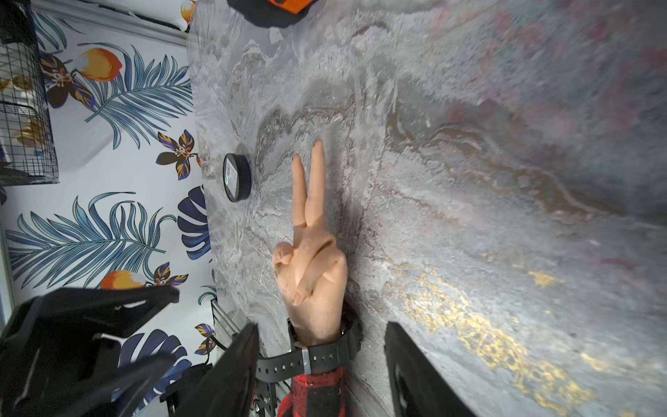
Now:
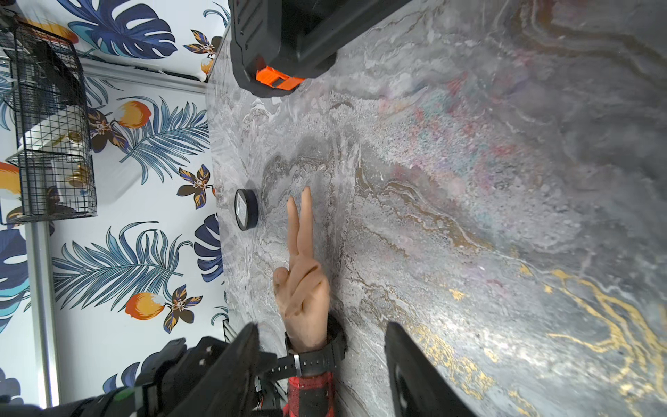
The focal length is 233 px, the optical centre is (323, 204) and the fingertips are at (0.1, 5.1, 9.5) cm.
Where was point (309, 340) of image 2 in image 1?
[321, 330]
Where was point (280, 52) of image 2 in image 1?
out of view
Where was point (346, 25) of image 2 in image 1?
out of view
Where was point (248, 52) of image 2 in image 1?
out of view
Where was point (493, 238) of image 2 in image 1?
[623, 198]
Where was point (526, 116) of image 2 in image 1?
out of view
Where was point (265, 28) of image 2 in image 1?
out of view
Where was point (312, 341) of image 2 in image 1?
[323, 332]
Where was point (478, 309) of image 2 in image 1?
[578, 300]
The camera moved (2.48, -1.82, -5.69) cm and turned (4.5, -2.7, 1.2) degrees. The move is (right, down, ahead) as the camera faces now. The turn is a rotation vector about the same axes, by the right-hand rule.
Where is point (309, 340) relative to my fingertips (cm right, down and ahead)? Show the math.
In image 1: (321, 330)
Lens distortion: small
Corrected for the turn = (321, 330) rotated by (-4.5, 2.7, -1.2) degrees = (335, 355)
Parallax in x = 335 - 309 = 26 px
Pixels from centre = 335 - 323 = 12 px
Depth = (focal length * move right - pixels from centre * move ahead) / parallax = (233 * 2.48 - 12 * (-5.69)) / 26 = (577.84 - (-68.28)) / 26 = 646.12 / 26 = 24.9 cm
Right of the camera: about -1.4 cm
Down from the camera: about 13.6 cm
Offset = (right, down, depth) - fingertips = (-1.4, 13.6, 24.9) - (0.1, 5.1, 9.5) = (-1.5, 8.5, 15.4) cm
Between the fingers? no
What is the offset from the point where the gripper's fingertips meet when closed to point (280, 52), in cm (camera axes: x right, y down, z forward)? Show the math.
In image 1: out of view, so can't triangulate
Depth: about 21.2 cm
Right of the camera: about -3.9 cm
Down from the camera: about -12.8 cm
Offset = (right, down, depth) - fingertips = (-3.9, -12.8, 21.2) - (0.1, 5.1, 9.5) = (-4.0, -17.9, 11.7) cm
Between the fingers? no
